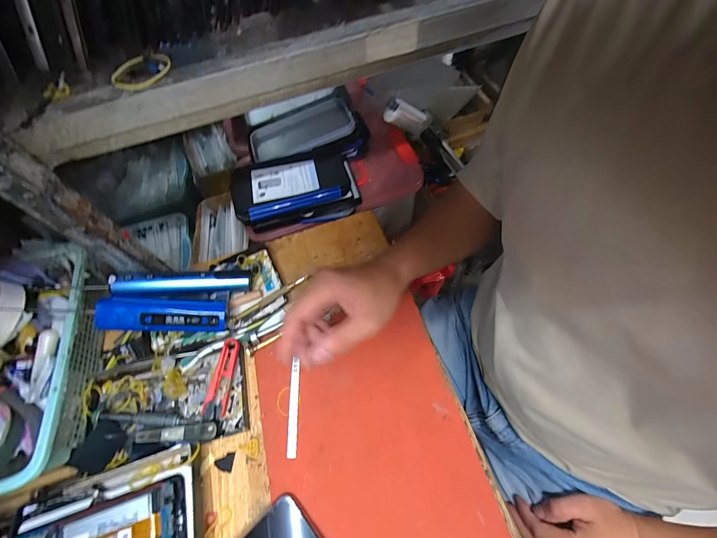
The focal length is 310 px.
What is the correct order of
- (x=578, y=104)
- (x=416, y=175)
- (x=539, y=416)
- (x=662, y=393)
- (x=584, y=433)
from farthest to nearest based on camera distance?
1. (x=416, y=175)
2. (x=539, y=416)
3. (x=584, y=433)
4. (x=662, y=393)
5. (x=578, y=104)

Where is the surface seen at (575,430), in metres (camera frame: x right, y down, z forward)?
(0.223, 0.166, 0.322)

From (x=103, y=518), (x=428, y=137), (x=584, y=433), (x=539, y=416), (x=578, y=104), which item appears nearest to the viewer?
(x=578, y=104)

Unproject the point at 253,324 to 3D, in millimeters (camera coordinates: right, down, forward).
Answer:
(-131, 70, 390)

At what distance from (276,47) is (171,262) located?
1.419 ft

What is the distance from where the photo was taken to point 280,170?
19.32 inches

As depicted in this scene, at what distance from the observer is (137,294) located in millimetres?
368

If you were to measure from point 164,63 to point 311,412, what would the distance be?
1.189 feet

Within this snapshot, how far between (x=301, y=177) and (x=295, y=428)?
0.34 meters

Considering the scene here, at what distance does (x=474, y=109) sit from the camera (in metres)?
0.69

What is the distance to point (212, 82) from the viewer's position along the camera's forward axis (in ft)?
0.87

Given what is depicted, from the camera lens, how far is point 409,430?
1.048ft

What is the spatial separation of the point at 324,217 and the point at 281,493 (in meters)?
0.36

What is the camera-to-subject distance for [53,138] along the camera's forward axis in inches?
10.31

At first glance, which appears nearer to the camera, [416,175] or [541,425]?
[541,425]

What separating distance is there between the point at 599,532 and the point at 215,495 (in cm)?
42.8

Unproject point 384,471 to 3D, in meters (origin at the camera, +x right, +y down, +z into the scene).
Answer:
(0.025, 0.197, 0.304)

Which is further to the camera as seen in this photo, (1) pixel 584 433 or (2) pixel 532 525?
(2) pixel 532 525

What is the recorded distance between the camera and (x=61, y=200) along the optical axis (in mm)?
281

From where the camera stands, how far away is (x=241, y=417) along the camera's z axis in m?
0.34

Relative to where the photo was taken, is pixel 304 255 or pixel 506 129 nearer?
pixel 506 129

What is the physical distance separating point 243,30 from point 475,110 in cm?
55.9

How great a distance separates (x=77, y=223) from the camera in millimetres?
302
